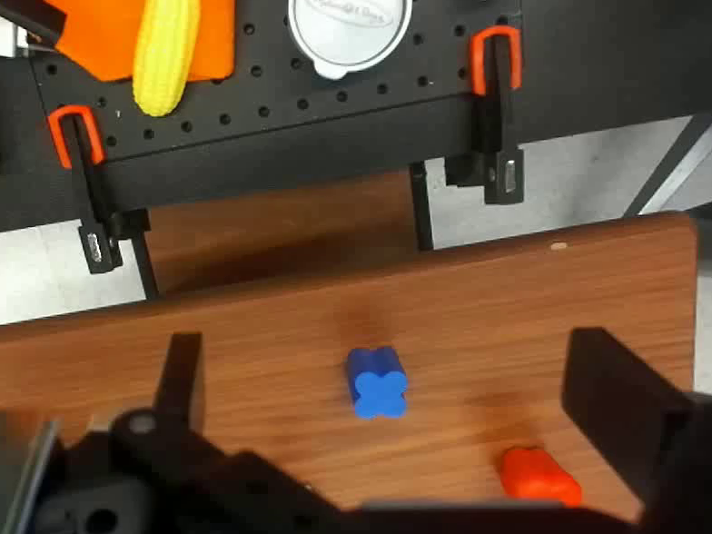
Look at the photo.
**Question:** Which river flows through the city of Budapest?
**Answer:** The Danube

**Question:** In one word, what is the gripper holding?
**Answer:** Nothing

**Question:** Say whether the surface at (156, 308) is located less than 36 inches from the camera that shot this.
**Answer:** yes

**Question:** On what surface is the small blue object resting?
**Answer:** On a wooden table

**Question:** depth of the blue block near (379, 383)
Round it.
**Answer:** approximately 18 inches

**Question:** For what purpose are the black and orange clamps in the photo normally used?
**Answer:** They are normally used to hold objects firmly in place.

